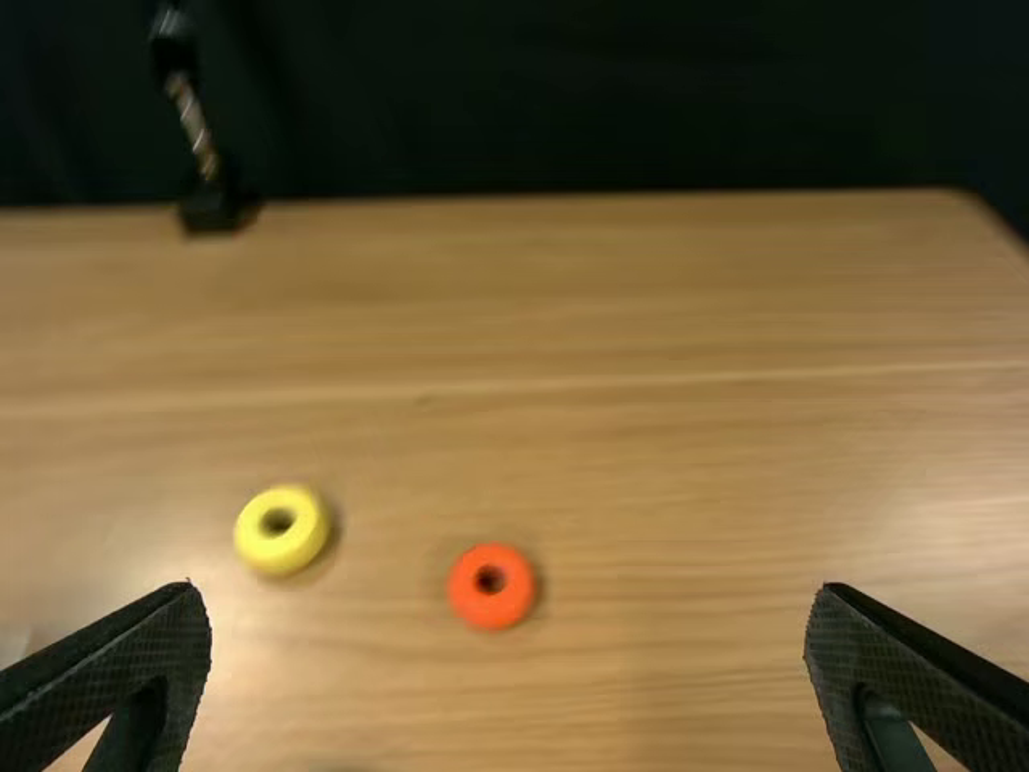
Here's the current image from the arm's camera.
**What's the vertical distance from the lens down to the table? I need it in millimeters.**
~317 millimetres.

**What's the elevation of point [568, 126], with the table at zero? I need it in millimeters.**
~34 millimetres.

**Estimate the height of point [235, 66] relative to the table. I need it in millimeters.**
~89 millimetres.

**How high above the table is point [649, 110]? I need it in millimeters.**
~50 millimetres.

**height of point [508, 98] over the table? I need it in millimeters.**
~61 millimetres.

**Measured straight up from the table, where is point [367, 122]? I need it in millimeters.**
~38 millimetres.

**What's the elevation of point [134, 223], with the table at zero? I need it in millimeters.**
~0 millimetres.

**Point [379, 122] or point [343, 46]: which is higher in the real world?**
Point [343, 46].

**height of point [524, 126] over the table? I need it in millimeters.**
~33 millimetres.

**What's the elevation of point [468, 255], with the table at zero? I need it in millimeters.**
~0 millimetres.

